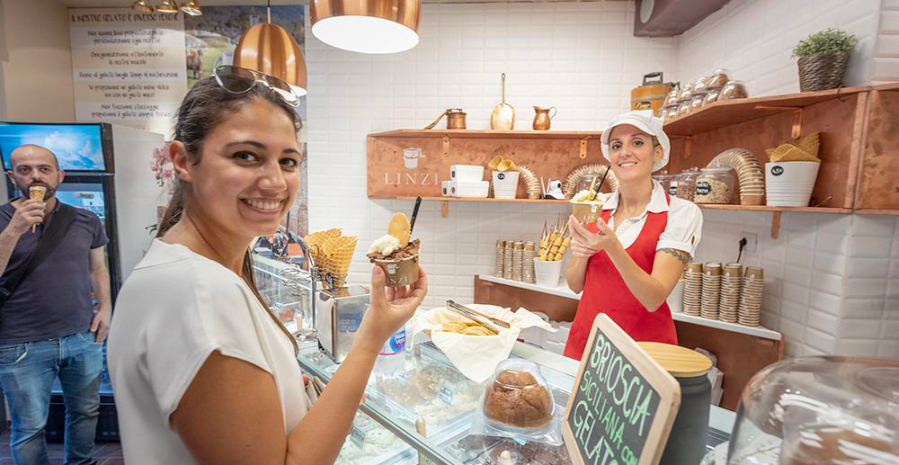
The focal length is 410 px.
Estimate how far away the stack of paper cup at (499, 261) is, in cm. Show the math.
Endpoints: (500, 240), (498, 276)
Real span: about 38.0 cm
Span in pixels = sqrt((500 - 498)^2 + (276 - 240)^2) = 36 px
Distance from the camera = focal length * real span / span in pixels = 410 * 38.0 / 36 = 432.8 cm
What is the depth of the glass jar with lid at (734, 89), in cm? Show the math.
Endpoints: (717, 96), (747, 93)
Real span: about 19.0 cm
Span in pixels = sqrt((747 - 717)^2 + (96 - 93)^2) = 30 px
Distance from the camera = focal length * real span / span in pixels = 410 * 19.0 / 30 = 259.7 cm
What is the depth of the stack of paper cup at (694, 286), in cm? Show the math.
Endpoints: (694, 262), (690, 315)
Real span: about 39.4 cm
Span in pixels = sqrt((694 - 690)^2 + (315 - 262)^2) = 53 px
Distance from the camera = focal length * real span / span in pixels = 410 * 39.4 / 53 = 304.8 cm
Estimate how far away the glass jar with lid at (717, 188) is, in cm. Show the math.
Endpoints: (695, 185), (736, 186)
Real span: about 26.7 cm
Span in pixels = sqrt((736 - 695)^2 + (186 - 185)^2) = 41 px
Distance from the camera = focal length * real span / span in pixels = 410 * 26.7 / 41 = 267.0 cm
